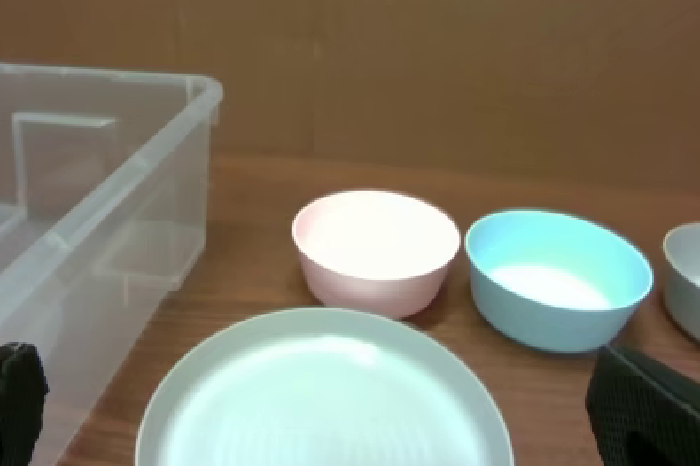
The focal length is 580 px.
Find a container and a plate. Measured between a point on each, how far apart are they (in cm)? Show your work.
Container: pixel (59, 179), depth ≈ 48.7 cm
Plate: pixel (319, 399), depth ≈ 33.2 cm
Difference in the image plane ≈ 25.1 cm
Depth difference = 48.7 - 33.2 = 15.5 cm
Distance = √(difference in the image plane² + depth difference²) = √(25.1² + 15.5²) = 29.5 cm
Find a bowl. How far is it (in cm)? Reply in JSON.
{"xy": [559, 275], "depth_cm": 43.4}
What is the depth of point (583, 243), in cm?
42.6
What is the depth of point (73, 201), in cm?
49.3
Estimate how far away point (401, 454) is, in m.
0.30
